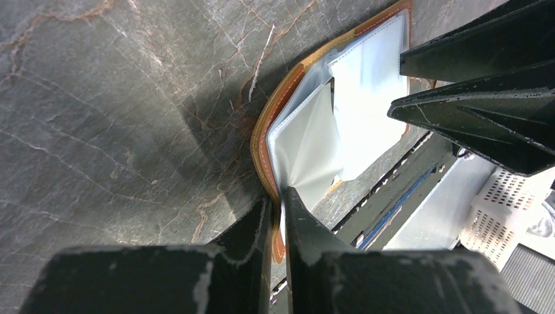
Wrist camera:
As far as I can tell, the spot at pixel (120, 17) is 8.6 cm from the camera.
When the spot at pixel (358, 110) and the spot at pixel (131, 65) are compared by distance to the camera, the closer is the spot at pixel (131, 65).
Looking through the camera, the spot at pixel (118, 125) is about 9.8 cm away.
Relative to the camera, the spot at pixel (129, 149) sits at a depth of 10.3 cm.
